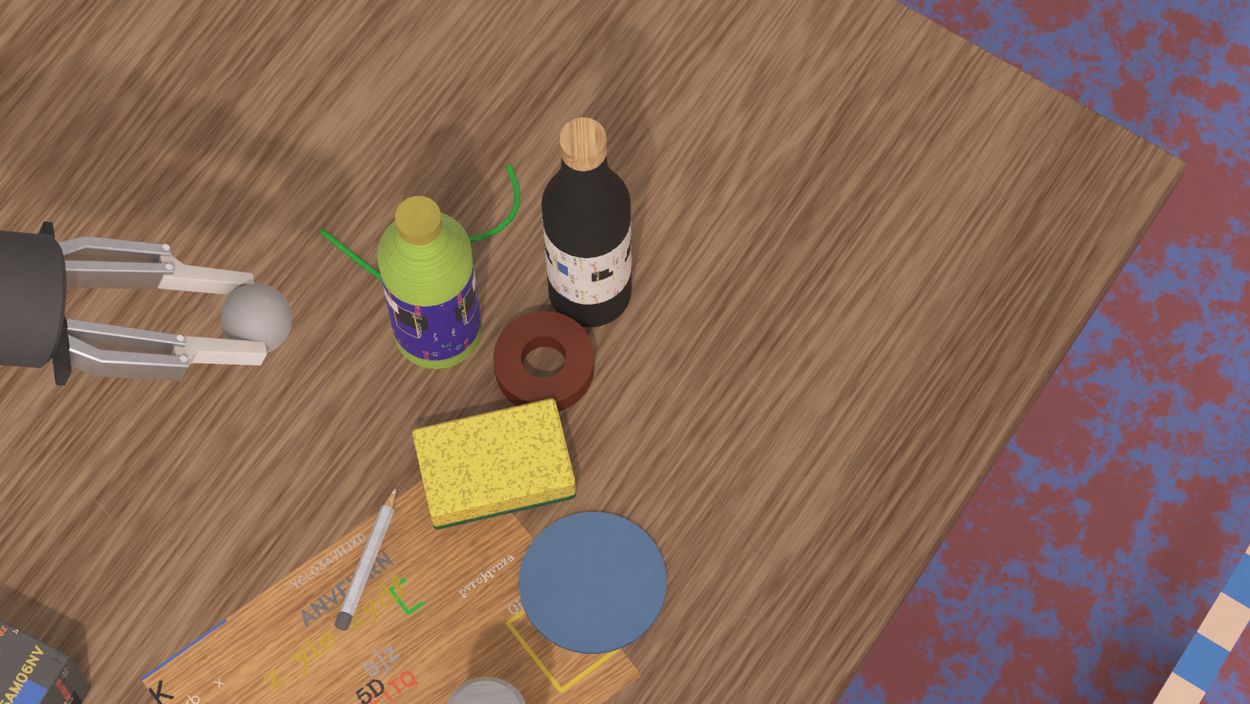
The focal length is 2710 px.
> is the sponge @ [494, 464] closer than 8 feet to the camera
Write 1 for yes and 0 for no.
1
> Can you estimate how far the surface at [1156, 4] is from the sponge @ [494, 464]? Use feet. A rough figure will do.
5
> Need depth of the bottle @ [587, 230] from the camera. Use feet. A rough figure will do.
6
